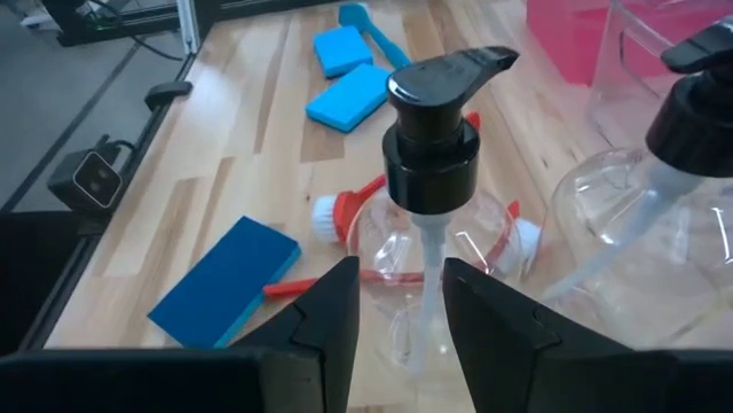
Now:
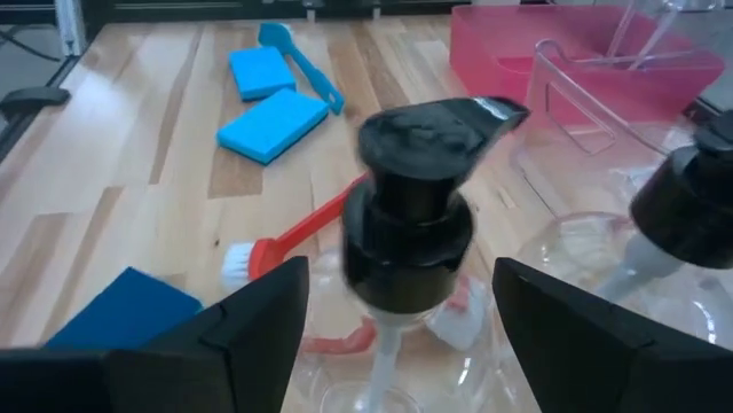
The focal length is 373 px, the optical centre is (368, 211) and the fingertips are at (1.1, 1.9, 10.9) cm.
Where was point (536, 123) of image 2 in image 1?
[613, 77]
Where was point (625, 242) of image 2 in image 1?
[647, 167]
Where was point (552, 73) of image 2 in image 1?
[627, 20]
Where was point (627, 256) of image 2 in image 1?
[649, 179]
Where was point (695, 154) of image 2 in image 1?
[698, 78]
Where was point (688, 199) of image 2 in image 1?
[690, 118]
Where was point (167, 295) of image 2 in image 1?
[272, 237]
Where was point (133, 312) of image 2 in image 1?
[248, 248]
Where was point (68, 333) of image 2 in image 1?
[204, 266]
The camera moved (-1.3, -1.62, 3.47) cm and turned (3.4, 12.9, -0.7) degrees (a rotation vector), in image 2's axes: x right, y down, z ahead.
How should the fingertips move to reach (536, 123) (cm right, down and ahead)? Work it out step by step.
Match in image 1: (613, 77)
Lens distortion: small
Corrected for the turn = (613, 77) rotated by (-3.4, -12.9, 0.7) degrees = (505, 117)
Parallax in x = 505 − 536 = -31 px
Pixels from centre = 505 − 368 = 137 px
Depth = (focal length × move right − pixels from centre × move ahead) ÷ parallax = (373 × (-1.3) − 137 × 3.47) ÷ (-31) = (-484.9 − 475.39) ÷ (-31) = -960.29 ÷ (-31) = 31.0 cm
Right of the camera ≈ 14.1 cm
Down from the camera ≈ -7.4 cm
From the fingertips = (right, down, depth) − fingertips = (14.1, -7.4, 31.0) − (1.1, 1.9, 10.9) = (13.0, -9.3, 20.1) cm
Between the fingers? no
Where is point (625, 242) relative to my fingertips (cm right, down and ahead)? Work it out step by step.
Match in image 1: (647, 167)
Lens distortion: small
Corrected for the turn = (647, 167) rotated by (-3.4, -12.9, 0.7) degrees = (533, 196)
Parallax in x = 533 − 625 = -92 px
Pixels from centre = 533 − 368 = 165 px
Depth = (focal length × move right − pixels from centre × move ahead) ÷ parallax = (373 × (-1.3) − 165 × 3.47) ÷ (-92) = (-484.9 − 572.55) ÷ (-92) = -1057.45 ÷ (-92) = 11.5 cm
Right of the camera = (x − centre x) × depth ÷ focal length = (625 − 368) × 11.5 ÷ 373 = 7.9 cm
Down from the camera = (y − centre y) × depth ÷ focal length = (242 − 211) × 11.5 ÷ 373 = 1.0 cm
From the fingertips = (right, down, depth) − fingertips = (7.9, 1.0, 11.5) − (1.1, 1.9, 10.9) = (6.8, -0.9, 0.6) cm
Between the fingers? no
